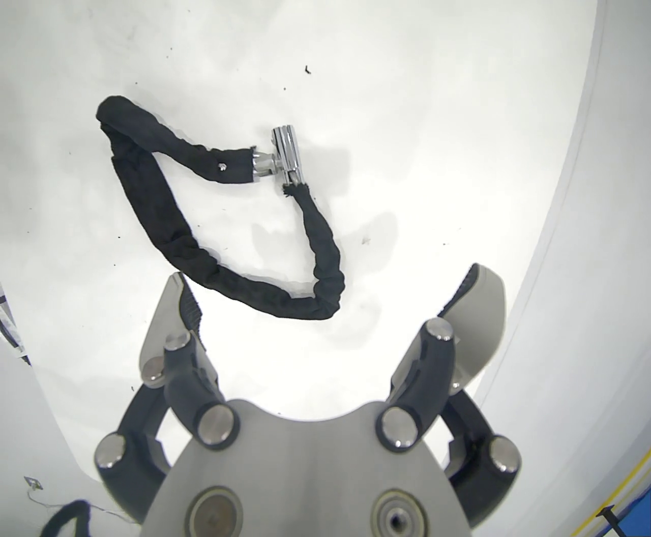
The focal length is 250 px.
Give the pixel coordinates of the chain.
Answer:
[153,193]

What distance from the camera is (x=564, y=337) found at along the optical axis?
1010mm

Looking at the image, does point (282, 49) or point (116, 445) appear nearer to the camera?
point (116, 445)

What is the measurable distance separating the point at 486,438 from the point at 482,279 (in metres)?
0.051

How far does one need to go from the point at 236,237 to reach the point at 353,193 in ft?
0.393

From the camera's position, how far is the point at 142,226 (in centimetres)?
21.6

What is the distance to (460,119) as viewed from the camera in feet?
0.657

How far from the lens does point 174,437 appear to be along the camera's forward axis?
1.113 feet

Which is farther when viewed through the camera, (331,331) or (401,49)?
(331,331)

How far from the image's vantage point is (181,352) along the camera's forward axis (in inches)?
3.20

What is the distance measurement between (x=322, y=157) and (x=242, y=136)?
0.233 ft

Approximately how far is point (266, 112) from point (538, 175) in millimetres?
260

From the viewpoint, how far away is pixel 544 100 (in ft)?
0.628

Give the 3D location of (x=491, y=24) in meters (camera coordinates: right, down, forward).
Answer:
(0.150, -0.195, 0.174)

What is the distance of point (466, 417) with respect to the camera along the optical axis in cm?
7.7

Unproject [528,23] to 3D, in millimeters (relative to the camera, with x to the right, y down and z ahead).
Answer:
(184, -200, 172)

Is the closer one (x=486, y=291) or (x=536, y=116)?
(x=486, y=291)

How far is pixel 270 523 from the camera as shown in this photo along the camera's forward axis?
0.043m
